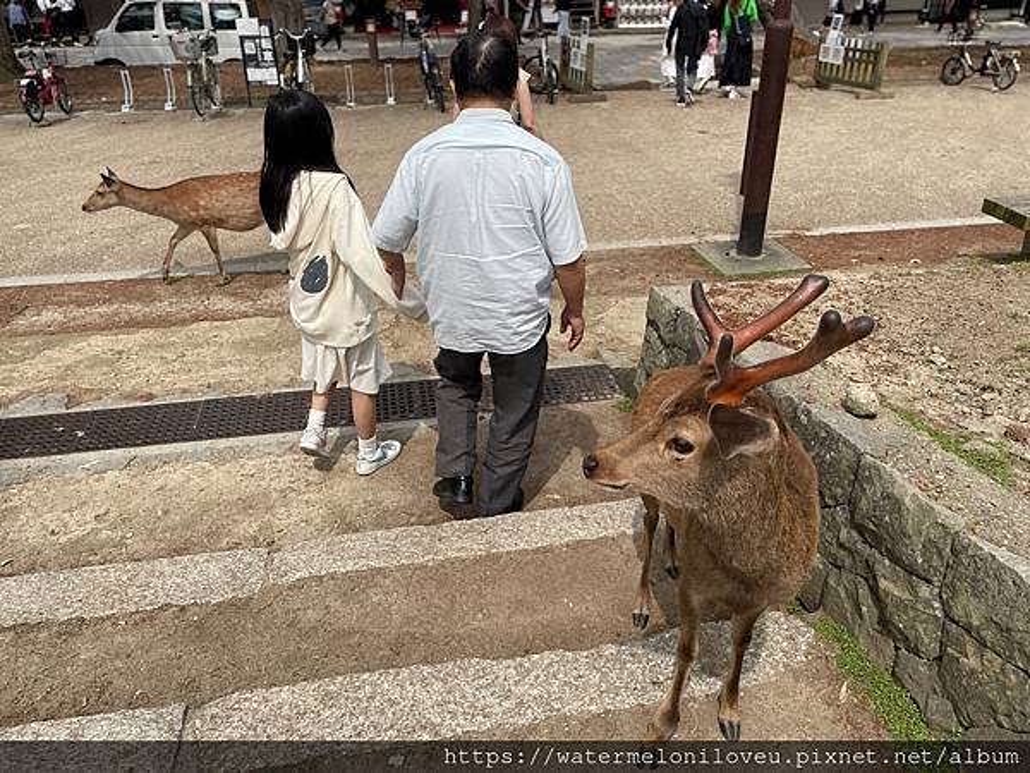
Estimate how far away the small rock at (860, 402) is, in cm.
288.9
